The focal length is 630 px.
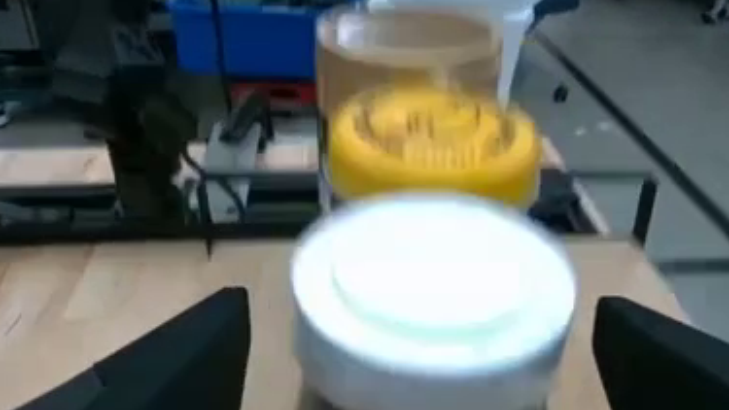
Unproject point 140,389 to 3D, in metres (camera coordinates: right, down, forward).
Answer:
(-0.025, 0.020, 0.069)

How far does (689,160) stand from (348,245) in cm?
242.3

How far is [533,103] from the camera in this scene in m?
2.661

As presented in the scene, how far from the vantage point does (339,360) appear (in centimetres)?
8.8

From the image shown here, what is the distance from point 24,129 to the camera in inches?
94.99

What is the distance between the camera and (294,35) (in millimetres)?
1901

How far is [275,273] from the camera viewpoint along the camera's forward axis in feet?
1.676

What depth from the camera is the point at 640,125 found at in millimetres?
2483

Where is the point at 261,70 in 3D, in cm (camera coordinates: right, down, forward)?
(-32.1, -41.7, 197.3)

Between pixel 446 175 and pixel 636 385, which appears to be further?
pixel 446 175

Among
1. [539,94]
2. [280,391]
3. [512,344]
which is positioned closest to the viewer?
[512,344]

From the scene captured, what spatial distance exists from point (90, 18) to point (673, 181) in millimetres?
2058

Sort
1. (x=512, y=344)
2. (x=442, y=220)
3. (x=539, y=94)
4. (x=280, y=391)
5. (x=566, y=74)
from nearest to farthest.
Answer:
(x=512, y=344) → (x=442, y=220) → (x=280, y=391) → (x=539, y=94) → (x=566, y=74)

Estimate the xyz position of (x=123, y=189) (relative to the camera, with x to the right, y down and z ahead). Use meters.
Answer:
(-0.204, -0.013, 0.533)

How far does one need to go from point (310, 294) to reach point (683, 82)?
318.6 centimetres

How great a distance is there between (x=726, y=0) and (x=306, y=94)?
2924 millimetres

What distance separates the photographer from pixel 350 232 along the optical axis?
0.347 feet

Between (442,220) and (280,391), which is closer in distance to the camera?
(442,220)

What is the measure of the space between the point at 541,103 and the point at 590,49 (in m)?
0.832

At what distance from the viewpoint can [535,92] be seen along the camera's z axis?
2.787 metres

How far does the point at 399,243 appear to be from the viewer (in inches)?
4.03

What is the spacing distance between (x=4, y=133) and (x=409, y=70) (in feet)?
8.634
